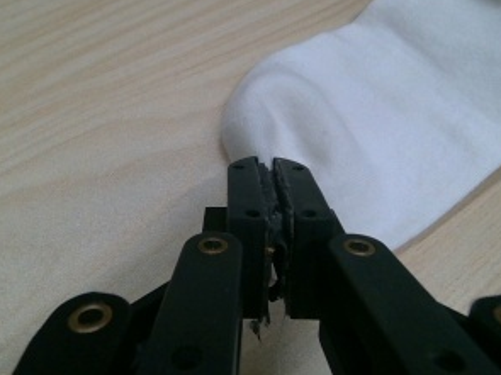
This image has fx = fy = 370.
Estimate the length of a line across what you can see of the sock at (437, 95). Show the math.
Real size ≈ 8.0 cm
Opposite edges: (368, 9), (494, 167)
Size in the image = √((494 - 368)² + (167 - 9)²) = 202 px
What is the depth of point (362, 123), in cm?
12.0
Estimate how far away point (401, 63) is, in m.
0.140
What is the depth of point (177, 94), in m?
0.134
